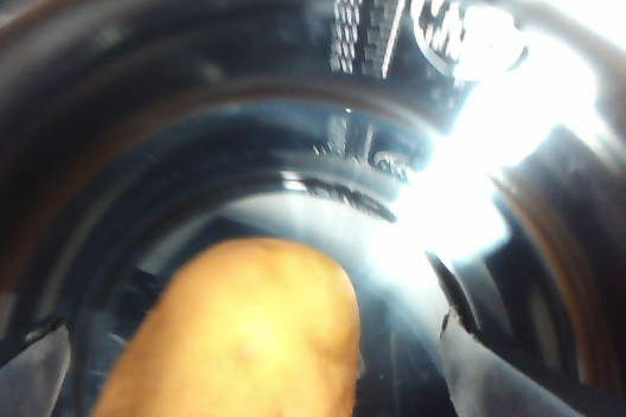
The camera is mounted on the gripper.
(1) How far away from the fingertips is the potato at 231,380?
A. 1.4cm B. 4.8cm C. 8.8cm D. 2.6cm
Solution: D
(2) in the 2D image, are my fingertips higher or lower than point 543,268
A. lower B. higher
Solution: A
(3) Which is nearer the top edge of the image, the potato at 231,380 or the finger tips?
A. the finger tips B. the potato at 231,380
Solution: A
